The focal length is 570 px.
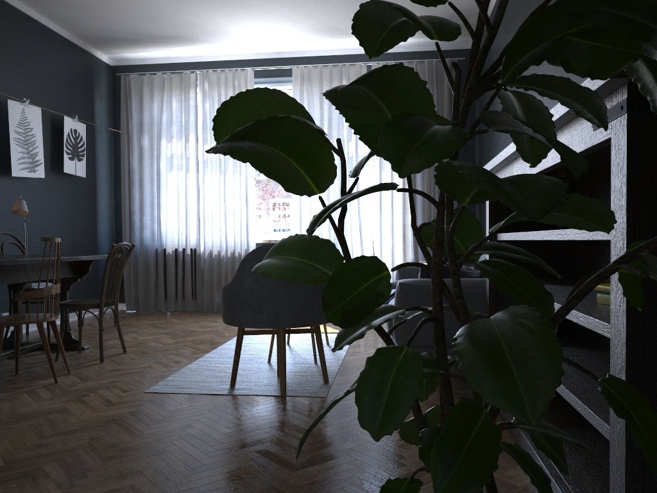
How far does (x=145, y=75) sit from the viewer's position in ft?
22.3

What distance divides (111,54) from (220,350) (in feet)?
13.8

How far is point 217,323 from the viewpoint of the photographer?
5662 mm

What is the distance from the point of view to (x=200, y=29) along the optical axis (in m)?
5.86

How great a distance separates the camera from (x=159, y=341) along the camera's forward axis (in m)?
4.70

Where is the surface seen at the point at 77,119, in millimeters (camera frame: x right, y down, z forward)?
(-2613, -1413, 5917)

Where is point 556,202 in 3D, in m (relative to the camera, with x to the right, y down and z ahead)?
(0.23, -0.05, 0.57)

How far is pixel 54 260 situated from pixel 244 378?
1323 millimetres

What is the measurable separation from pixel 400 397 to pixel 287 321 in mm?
2284

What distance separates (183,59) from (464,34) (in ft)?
10.6

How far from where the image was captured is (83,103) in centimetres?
625

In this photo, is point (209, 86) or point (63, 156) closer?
point (63, 156)

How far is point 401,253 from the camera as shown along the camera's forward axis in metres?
6.33

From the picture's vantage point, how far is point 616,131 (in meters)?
1.21

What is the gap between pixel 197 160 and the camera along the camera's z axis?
258 inches

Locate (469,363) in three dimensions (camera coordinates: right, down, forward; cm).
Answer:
(16, 12, 65)

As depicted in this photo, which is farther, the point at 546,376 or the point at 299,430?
the point at 299,430

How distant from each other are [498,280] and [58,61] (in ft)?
20.1

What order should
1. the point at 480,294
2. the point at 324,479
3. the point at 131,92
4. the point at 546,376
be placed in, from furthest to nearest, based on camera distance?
1. the point at 131,92
2. the point at 480,294
3. the point at 324,479
4. the point at 546,376

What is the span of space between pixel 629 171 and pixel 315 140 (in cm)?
70

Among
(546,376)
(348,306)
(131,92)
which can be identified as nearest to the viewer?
(546,376)

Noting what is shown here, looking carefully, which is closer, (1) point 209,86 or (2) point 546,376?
(2) point 546,376

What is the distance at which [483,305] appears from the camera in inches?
120
